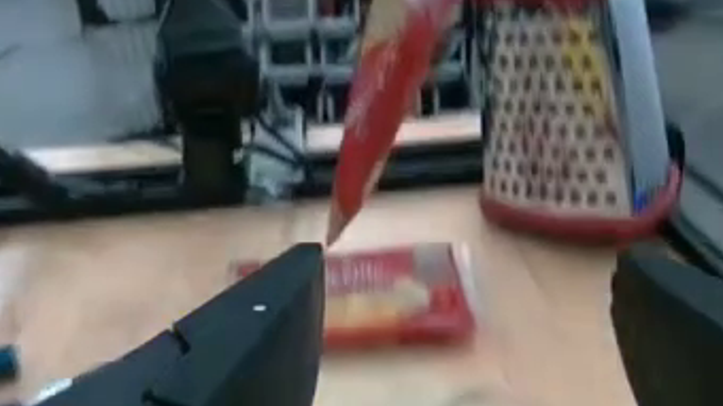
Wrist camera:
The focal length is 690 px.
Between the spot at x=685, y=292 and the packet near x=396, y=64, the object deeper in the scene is the packet near x=396, y=64.
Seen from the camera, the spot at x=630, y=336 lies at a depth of 9.8 cm.
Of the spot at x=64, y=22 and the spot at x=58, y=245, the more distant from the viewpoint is the spot at x=64, y=22.
